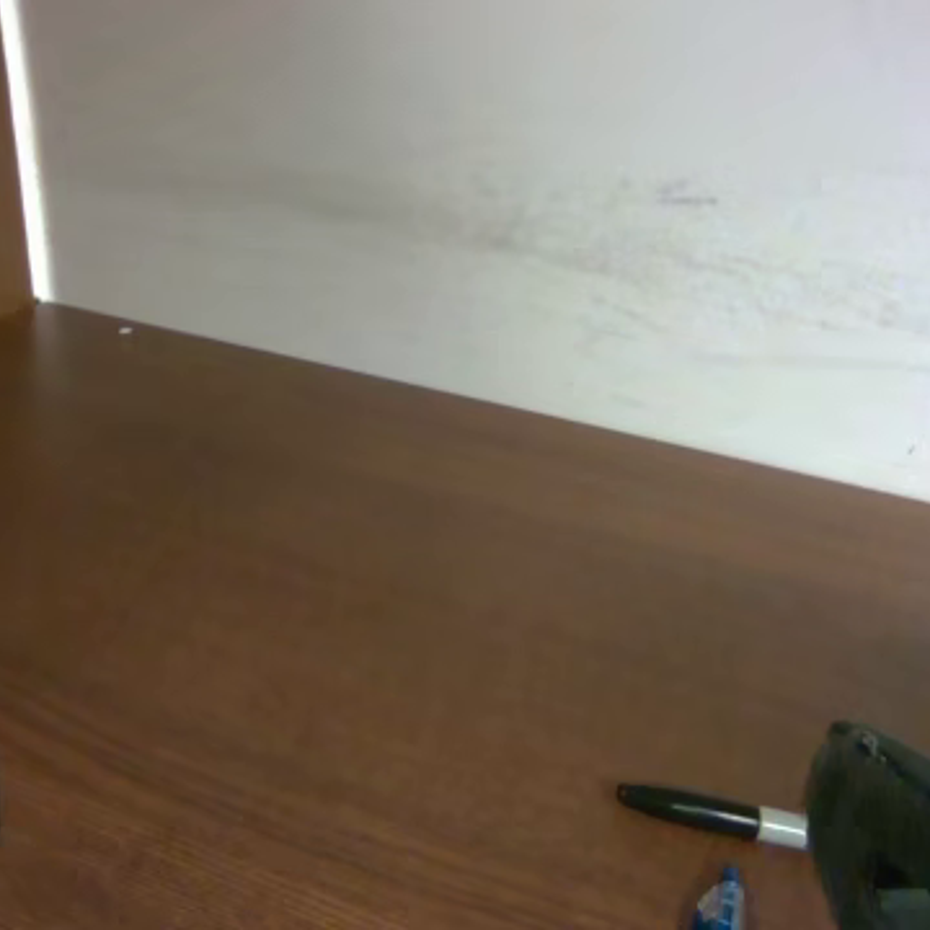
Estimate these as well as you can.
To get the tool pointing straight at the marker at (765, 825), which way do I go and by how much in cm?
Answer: Shift 13.1 cm right and 18.1 cm down.
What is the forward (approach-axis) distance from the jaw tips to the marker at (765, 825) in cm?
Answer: Close to 14.7 cm.
